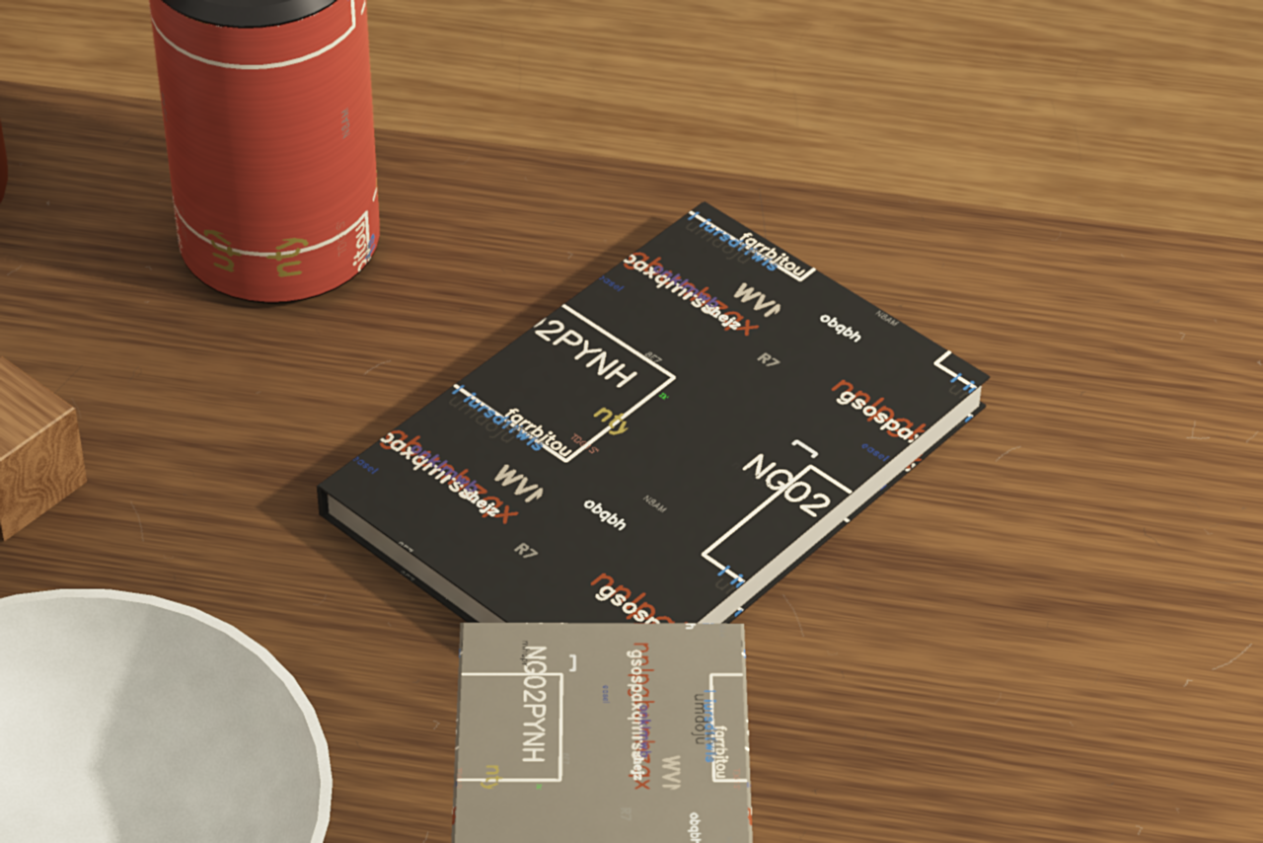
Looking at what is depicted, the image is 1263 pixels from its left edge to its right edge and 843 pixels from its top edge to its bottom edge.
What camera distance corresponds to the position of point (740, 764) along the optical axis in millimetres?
711

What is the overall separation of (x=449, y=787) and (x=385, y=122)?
1551mm

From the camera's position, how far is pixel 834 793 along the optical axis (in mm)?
908

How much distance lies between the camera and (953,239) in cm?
106.9

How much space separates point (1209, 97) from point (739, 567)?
1.582m

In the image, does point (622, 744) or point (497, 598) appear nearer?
point (622, 744)

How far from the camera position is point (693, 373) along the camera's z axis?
1.005 meters

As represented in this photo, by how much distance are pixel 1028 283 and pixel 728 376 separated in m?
0.116

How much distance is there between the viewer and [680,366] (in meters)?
1.007

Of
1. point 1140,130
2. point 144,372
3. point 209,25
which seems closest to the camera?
point 209,25

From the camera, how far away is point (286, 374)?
3.352ft

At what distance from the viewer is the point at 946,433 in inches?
39.58

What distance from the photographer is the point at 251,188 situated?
100.3 centimetres

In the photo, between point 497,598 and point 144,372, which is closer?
point 497,598

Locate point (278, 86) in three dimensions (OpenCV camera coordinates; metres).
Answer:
(-0.107, -0.101, 0.975)

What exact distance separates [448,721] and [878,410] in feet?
0.563

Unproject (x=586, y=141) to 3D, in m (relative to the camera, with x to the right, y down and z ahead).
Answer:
(-0.034, -0.209, 2.406)

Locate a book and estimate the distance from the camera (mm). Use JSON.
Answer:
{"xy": [656, 440], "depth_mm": 984}
